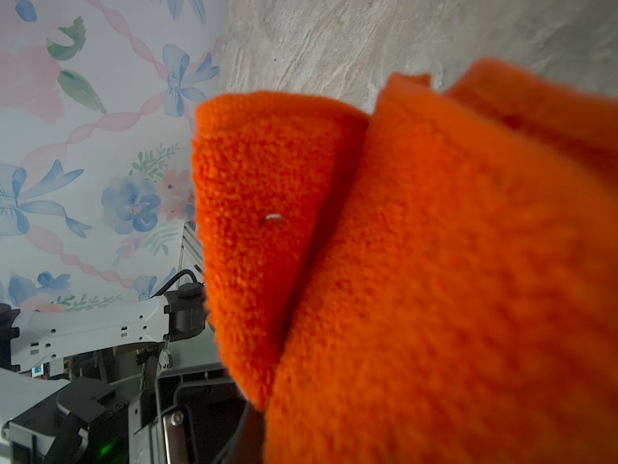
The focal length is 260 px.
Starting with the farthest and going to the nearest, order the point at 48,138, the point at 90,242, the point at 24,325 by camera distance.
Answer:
the point at 90,242 > the point at 48,138 > the point at 24,325

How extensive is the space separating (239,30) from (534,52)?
517 millimetres

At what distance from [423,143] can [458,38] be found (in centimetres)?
29.3

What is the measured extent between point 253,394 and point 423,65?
337 millimetres

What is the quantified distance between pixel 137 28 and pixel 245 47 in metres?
0.241

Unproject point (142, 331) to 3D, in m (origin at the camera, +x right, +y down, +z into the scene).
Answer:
(-0.279, 0.155, 0.410)

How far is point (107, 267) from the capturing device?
0.646 metres

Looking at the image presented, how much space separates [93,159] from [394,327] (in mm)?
722

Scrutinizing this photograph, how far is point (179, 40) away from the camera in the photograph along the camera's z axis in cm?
58.4

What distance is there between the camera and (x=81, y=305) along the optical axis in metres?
0.631

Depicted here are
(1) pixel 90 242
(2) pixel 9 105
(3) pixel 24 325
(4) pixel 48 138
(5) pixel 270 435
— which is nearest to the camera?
(5) pixel 270 435

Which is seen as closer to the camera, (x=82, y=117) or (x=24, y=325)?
(x=24, y=325)

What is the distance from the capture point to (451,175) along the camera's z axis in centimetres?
5.5

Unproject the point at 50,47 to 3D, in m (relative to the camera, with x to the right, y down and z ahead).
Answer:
(-0.488, -0.324, 0.447)

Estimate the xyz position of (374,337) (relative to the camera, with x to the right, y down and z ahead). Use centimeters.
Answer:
(1.3, 2.1, 5.6)

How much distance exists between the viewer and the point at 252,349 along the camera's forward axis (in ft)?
0.207

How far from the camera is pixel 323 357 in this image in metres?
0.059

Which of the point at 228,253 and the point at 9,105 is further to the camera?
the point at 9,105

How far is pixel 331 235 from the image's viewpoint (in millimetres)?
69

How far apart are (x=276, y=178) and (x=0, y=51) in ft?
2.270

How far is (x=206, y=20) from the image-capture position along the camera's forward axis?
0.608 metres

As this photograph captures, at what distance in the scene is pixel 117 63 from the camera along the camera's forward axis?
1.707ft

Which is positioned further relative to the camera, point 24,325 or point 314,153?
point 24,325
